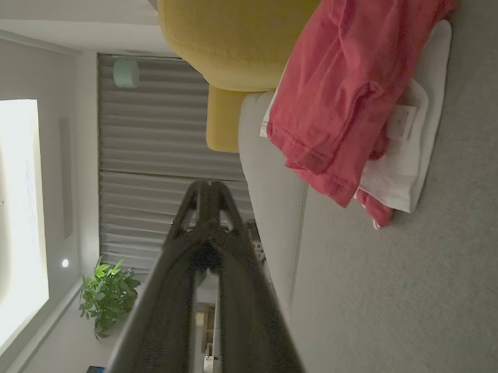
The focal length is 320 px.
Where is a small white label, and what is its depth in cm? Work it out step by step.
Location: (398, 125)
Edges: (395, 139), (404, 105)
Apparent size = √((404 − 395)² + (139 − 105)²) = 35 px
Physical size ≈ 2.3 cm
Distance from the camera = focal length × physical size ÷ apparent size = 320 × 2.3 ÷ 35 = 21.0 cm
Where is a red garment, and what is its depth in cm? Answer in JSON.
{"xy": [355, 57], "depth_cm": 20.5}
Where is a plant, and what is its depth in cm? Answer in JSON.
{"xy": [110, 295], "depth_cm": 344.2}
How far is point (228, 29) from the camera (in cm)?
58.4
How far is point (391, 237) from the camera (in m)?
0.224
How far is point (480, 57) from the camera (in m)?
0.157
